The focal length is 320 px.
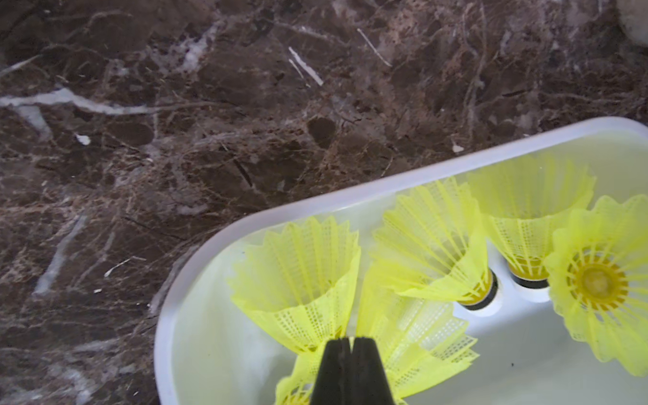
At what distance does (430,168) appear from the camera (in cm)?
12.6

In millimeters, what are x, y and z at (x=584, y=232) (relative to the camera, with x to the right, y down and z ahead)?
(121, 13, 142)

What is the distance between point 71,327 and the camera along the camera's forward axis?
18.2cm

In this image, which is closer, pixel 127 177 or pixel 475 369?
pixel 127 177

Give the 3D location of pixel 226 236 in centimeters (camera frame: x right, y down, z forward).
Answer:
(-3.5, 1.1, 12.1)

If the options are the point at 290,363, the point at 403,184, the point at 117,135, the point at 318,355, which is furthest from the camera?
the point at 290,363

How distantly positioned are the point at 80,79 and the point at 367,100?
0.150m

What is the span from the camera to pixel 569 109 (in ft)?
0.657

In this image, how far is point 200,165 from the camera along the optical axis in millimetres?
179

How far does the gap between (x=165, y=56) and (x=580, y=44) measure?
259 mm

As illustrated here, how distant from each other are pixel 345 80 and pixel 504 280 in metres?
0.156

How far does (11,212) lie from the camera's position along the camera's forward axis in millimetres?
172

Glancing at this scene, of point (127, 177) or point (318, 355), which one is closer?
point (318, 355)

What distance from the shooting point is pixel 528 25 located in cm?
19.1

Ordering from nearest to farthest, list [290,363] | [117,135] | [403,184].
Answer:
[403,184] < [117,135] < [290,363]

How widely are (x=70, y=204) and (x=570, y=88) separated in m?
0.304

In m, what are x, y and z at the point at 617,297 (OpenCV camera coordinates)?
(0.142, 0.043, 0.150)

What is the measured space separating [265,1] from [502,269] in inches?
8.25

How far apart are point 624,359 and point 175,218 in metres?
0.224

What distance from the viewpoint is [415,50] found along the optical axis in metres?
0.185

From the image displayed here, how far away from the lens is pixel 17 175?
171 mm

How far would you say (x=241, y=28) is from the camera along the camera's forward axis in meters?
0.173
